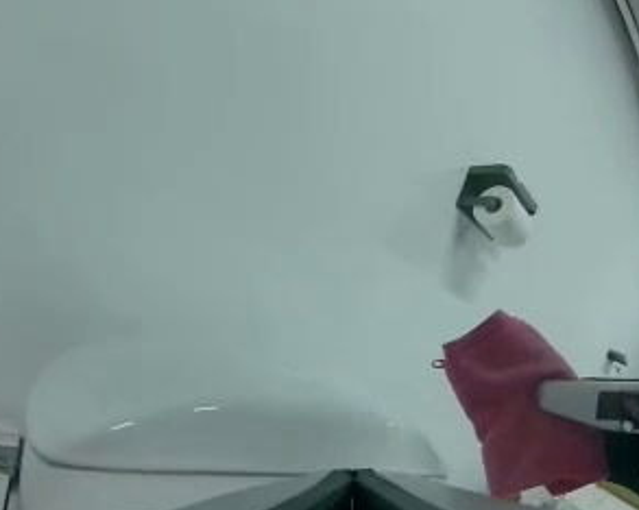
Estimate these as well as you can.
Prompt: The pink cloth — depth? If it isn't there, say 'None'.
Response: The depth is 21.3 centimetres.

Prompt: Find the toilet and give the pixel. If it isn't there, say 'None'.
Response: (221, 415)

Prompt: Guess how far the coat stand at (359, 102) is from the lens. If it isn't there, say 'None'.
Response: None

